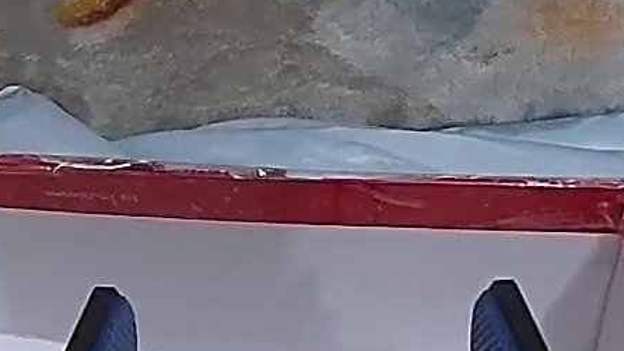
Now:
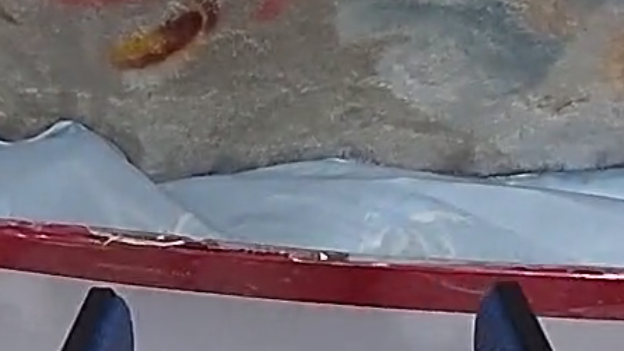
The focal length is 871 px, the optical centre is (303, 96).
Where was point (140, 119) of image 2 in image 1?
[86, 79]
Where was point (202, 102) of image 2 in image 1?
[144, 61]
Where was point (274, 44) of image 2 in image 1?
[215, 0]
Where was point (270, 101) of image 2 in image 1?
[211, 58]
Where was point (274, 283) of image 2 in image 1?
[218, 204]
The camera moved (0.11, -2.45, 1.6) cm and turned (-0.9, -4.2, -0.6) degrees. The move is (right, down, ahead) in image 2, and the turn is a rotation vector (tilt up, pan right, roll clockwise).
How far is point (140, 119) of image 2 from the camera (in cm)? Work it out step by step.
Match in image 1: (86, 79)
Lens distortion: small
With the camera's turn undone = (86, 79) rotated by (0.9, 4.2, 0.6) degrees = (153, 64)
Disparity in y = 64 - 119 = -55 px
Pixels from centre = 64 - 96 = -32 px
Depth = (focal length · move down - pixels from centre · move ahead) / disparity = (871 · (-2.45) - (-32) · 1.6) / (-55) = (-2133.95 - (-51.2)) / (-55) = -2082.75 / (-55) = 37.9 cm
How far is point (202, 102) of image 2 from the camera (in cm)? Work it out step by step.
Match in image 1: (144, 61)
Lens distortion: small
With the camera's turn undone = (144, 61) rotated by (0.9, 4.2, 0.6) degrees = (210, 46)
Disparity in y = 46 - 102 = -56 px
Pixels from centre = 46 - 96 = -50 px
Depth = (focal length · move down - pixels from centre · move ahead) / disparity = (871 · (-2.45) - (-50) · 1.6) / (-56) = (-2133.95 - (-80)) / (-56) = -2053.95 / (-56) = 36.7 cm
